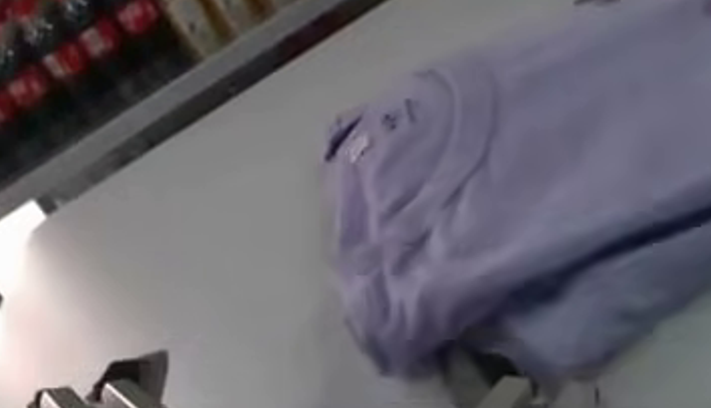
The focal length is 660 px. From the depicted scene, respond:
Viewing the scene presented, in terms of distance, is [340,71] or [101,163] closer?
[340,71]

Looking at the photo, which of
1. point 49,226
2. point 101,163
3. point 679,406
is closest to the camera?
point 679,406

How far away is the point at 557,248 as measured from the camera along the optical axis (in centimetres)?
21.7

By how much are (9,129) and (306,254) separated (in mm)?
894

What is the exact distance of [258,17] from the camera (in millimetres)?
1081

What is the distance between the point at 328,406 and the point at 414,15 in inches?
14.40

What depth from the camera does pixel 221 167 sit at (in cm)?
47.7

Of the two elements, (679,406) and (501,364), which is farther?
(501,364)

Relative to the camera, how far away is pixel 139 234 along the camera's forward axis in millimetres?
455

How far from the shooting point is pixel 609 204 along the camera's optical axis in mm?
222

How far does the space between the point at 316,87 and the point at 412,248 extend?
279 mm

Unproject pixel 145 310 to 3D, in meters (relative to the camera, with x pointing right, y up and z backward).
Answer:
(-0.121, -0.061, -0.370)

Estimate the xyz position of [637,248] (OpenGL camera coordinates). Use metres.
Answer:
(0.085, -0.014, -0.216)

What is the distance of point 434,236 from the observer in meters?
0.253

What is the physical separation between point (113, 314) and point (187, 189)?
11.9cm

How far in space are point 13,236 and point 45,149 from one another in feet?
2.356

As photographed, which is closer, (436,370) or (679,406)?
(679,406)

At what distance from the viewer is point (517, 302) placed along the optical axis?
0.741 ft

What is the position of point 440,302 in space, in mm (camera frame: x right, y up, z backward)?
(27, -33, -226)

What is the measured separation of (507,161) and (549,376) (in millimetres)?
86

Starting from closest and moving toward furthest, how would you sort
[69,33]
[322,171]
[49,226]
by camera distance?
1. [322,171]
2. [49,226]
3. [69,33]

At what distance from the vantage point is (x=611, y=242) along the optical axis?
216mm

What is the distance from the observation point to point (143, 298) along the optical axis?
0.384 meters
